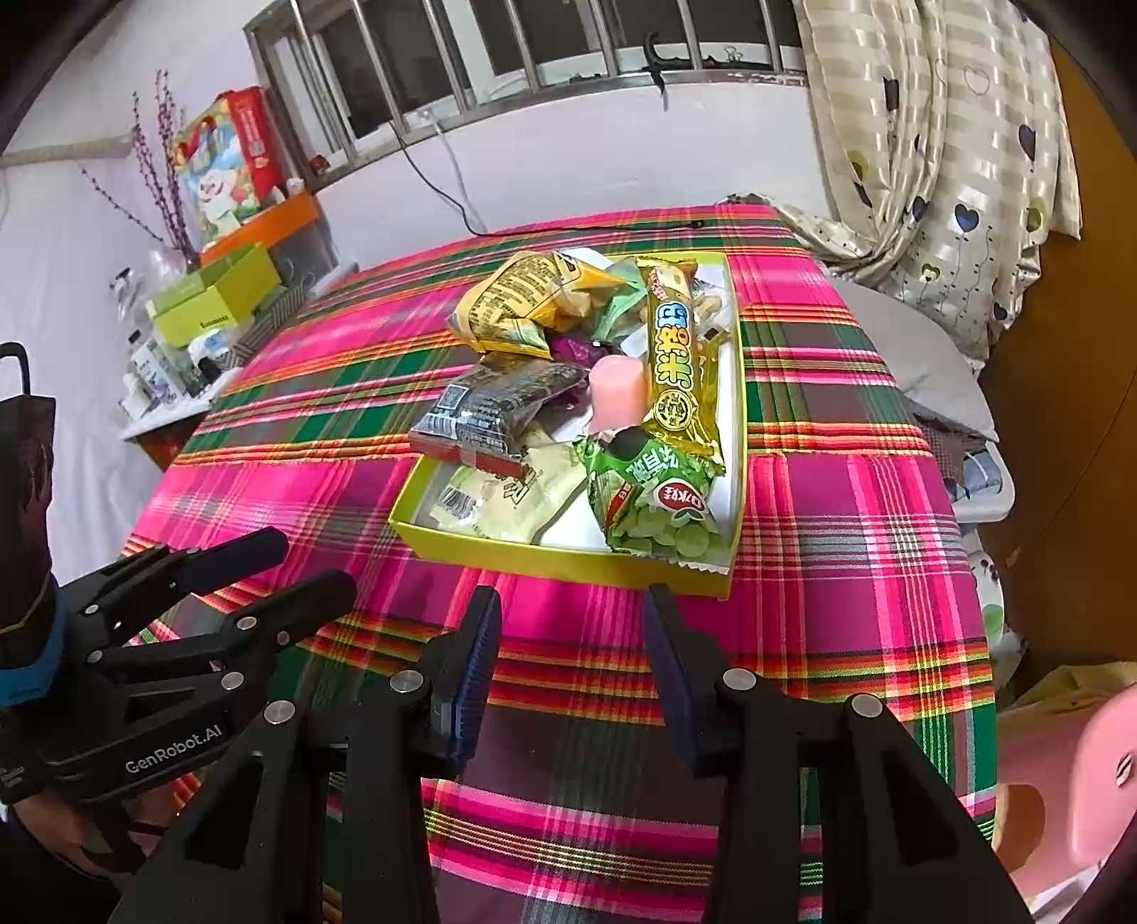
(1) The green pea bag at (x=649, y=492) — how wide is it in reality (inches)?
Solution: 1.7 in
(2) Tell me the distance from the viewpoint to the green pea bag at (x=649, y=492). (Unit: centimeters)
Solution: 15.5 cm
